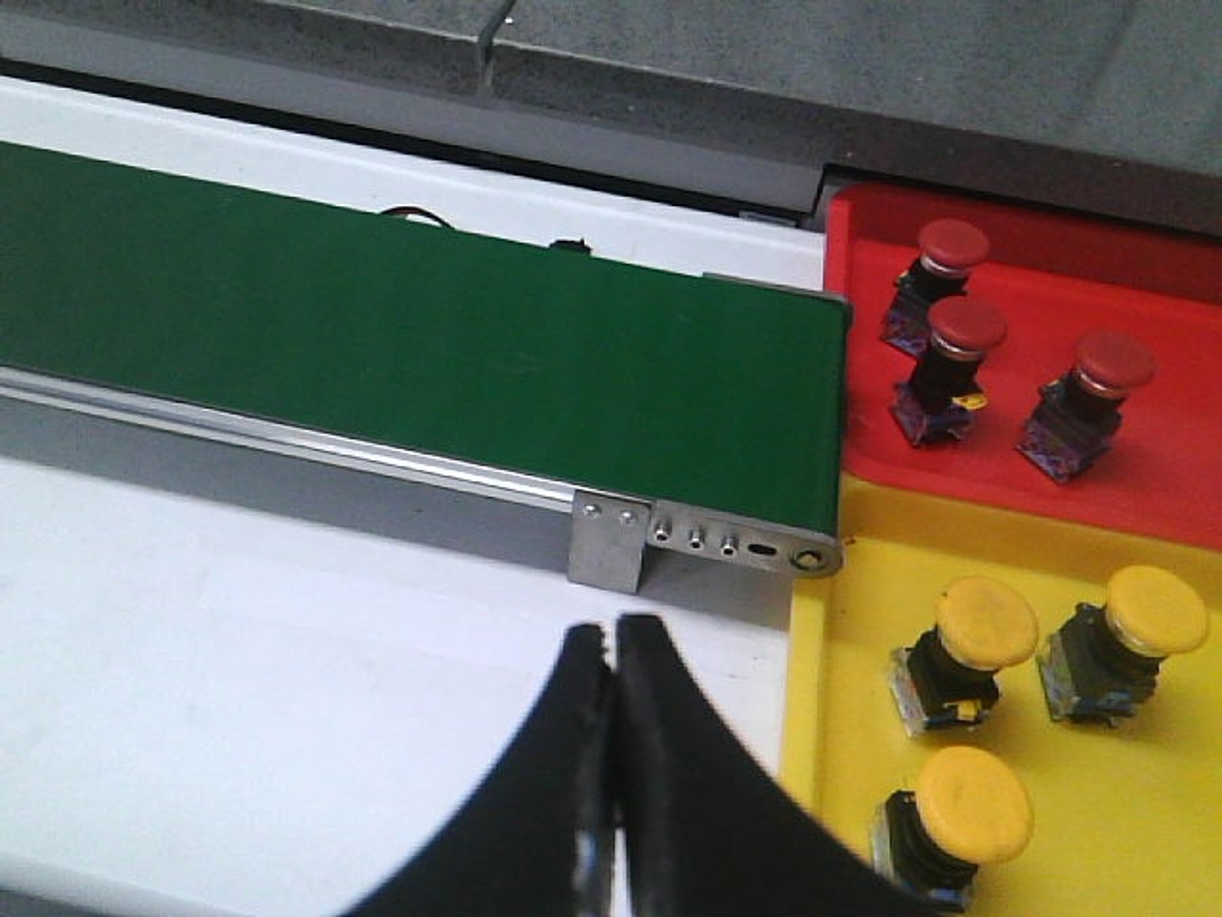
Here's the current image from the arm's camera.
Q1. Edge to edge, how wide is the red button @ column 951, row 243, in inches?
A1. roughly 1.4 in

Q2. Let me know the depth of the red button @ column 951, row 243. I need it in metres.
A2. Its depth is about 0.505 m.

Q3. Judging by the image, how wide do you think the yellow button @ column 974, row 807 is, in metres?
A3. Just about 0.036 m.

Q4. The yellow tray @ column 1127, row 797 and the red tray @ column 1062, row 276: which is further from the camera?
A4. I think the red tray.

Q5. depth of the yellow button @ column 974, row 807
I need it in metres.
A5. It's roughly 0.309 m from the lens.

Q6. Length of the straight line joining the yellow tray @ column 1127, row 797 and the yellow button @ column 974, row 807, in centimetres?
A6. That's roughly 13.1 cm.

